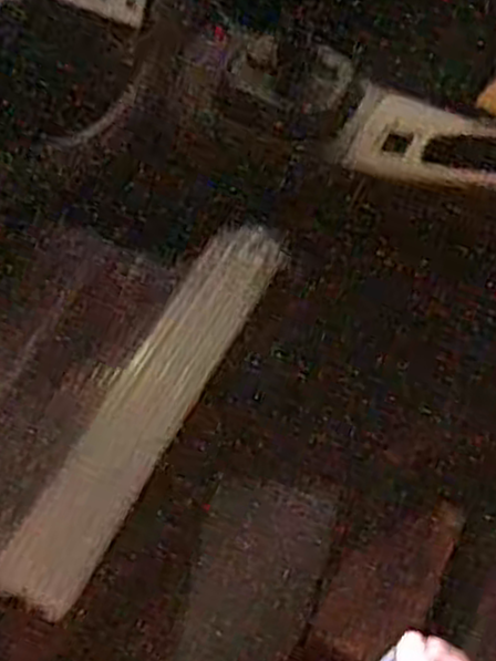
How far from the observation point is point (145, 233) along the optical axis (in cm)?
105.7

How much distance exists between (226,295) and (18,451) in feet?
1.030

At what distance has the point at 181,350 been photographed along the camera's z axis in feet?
3.348

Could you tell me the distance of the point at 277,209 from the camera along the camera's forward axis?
41.50 inches

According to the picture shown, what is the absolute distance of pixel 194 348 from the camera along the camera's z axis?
1.021 metres

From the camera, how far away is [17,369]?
40.58 inches

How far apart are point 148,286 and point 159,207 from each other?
0.100m

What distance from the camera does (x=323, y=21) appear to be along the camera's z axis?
1.061m

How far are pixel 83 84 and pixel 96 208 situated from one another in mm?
138

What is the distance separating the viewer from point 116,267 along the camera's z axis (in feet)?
3.476

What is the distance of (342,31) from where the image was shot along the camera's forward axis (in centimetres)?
106.3

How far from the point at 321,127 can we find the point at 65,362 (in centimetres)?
42.0

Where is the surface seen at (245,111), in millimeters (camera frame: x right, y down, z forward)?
(-3, -266, 1065)

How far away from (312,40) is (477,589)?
0.657m

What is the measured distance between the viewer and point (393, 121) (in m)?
1.036

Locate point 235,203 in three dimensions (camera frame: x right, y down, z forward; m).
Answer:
(-0.015, -0.156, 1.076)

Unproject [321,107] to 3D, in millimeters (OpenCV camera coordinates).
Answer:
(90, -270, 1064)

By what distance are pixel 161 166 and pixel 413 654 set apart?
30.01 inches
